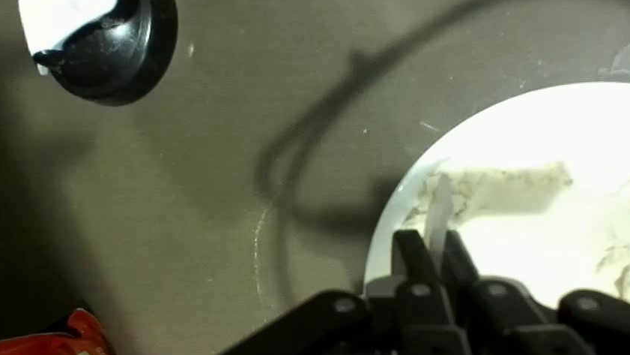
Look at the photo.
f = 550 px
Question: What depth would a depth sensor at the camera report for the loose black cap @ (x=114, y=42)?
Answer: about 32.6 cm

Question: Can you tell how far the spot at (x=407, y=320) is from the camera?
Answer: about 11.3 cm

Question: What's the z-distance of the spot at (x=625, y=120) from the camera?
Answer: about 18.4 cm

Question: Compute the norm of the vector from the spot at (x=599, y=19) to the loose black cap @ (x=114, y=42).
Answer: about 25.5 cm

